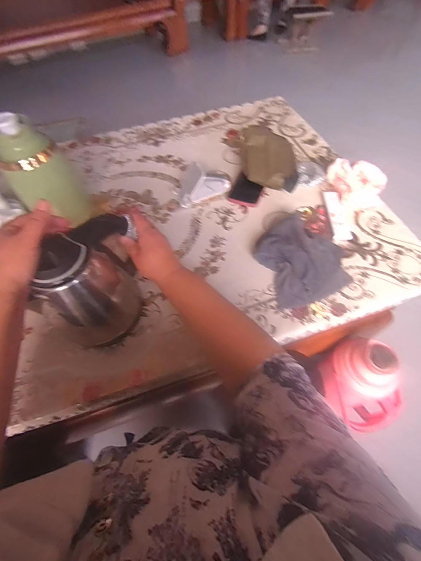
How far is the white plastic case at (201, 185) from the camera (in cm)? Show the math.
Opposite edges: (180, 185), (231, 185)
Actual size ≈ 12.9 cm
Size in pixels = 231 - 180 = 51 px
Focal length ≈ 260 px
Distance from the camera = focal length · actual size / size in pixels = 260 · 12.9 / 51 = 65.8 cm
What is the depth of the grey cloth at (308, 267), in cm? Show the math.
Opposite edges: (280, 218), (320, 300)
Actual size ≈ 18.9 cm
Size in pixels = √((320 - 280)² + (300 - 218)²) = 91 px
Distance from the camera = focal length · actual size / size in pixels = 260 · 18.9 / 91 = 54.0 cm
